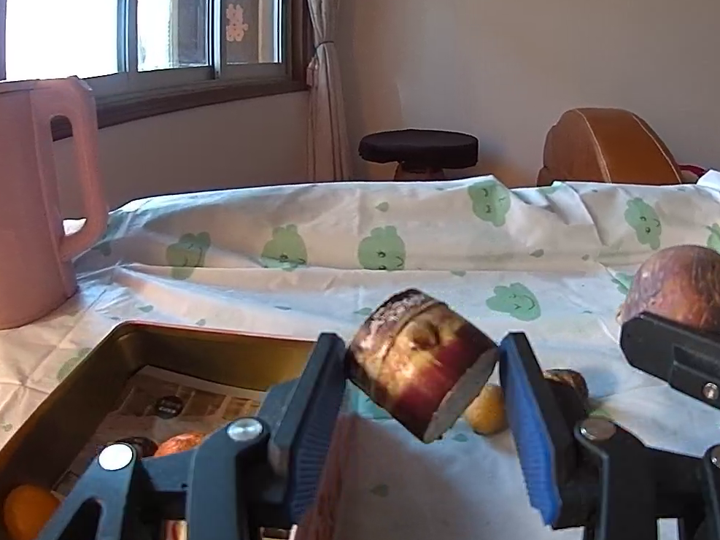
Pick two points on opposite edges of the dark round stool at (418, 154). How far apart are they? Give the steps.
Physical size ≈ 57.9 cm
Opposite edges: (358, 154), (478, 154)
Size in the image = 478 - 358 = 120 px
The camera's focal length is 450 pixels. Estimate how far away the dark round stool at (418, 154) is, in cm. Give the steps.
Depth = focal length × physical size / size in the image = 450 × 57.9 / 120 = 217.1 cm
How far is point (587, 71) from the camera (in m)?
2.255
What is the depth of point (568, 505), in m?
0.063
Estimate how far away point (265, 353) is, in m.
0.232
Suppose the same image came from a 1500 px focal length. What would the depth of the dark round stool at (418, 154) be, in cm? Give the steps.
Depth = focal length × physical size / size in the image = 1500 × 57.9 / 120 = 723.8 cm
